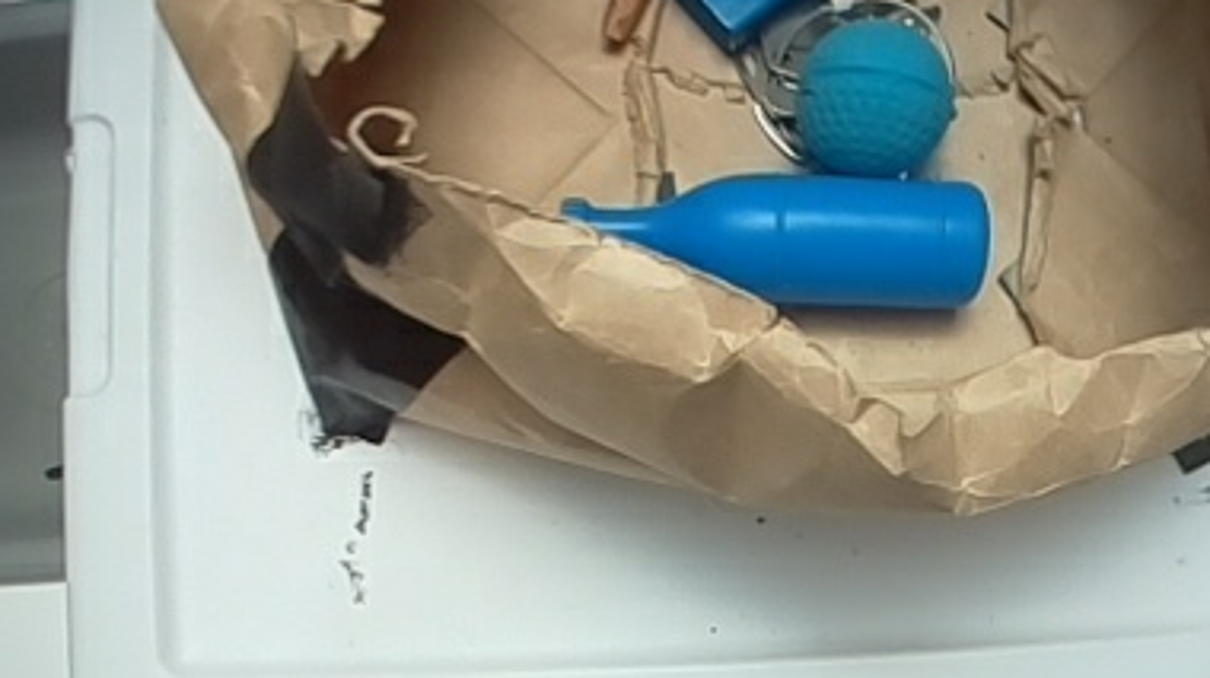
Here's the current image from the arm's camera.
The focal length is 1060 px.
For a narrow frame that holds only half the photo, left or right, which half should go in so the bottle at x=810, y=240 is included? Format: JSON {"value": "right"}
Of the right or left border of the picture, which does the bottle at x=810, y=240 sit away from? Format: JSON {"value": "left"}
